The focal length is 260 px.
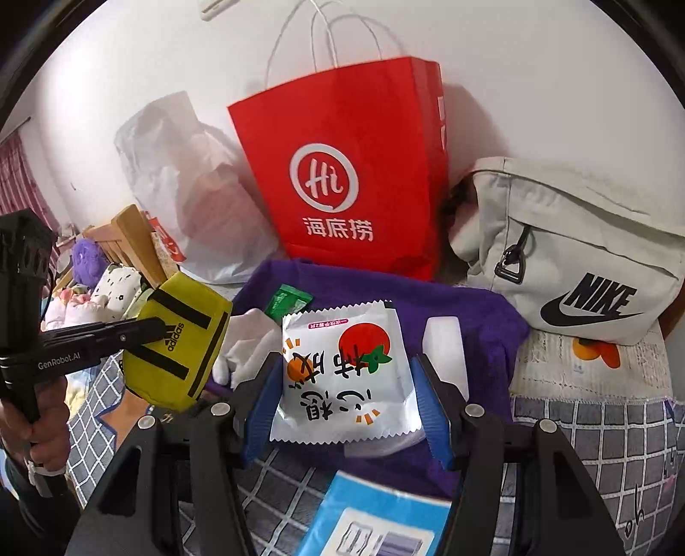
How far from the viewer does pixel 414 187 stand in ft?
0.77

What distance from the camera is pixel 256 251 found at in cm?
39.3

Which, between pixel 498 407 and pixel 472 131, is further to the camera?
pixel 472 131

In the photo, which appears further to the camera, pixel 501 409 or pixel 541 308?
pixel 541 308

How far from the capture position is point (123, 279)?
0.96 metres

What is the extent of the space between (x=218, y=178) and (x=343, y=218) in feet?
0.70

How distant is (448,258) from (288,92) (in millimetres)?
296

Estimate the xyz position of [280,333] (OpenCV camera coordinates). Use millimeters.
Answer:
(-71, 45, 270)

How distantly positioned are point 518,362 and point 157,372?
0.34 metres

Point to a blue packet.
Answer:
(376, 521)

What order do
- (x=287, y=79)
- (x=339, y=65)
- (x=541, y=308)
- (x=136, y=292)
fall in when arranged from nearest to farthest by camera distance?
(x=541, y=308) < (x=339, y=65) < (x=287, y=79) < (x=136, y=292)

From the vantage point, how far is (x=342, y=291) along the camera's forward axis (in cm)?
34.4

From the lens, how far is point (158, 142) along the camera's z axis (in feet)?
0.76

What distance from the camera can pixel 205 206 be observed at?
318 mm

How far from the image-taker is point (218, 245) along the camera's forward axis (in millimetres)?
354

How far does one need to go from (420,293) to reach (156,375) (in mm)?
277

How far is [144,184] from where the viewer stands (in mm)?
272

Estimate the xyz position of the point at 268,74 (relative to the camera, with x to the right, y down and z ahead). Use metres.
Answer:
(-0.123, -0.334, 0.289)

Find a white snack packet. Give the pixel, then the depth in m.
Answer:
(343, 372), 0.109 m
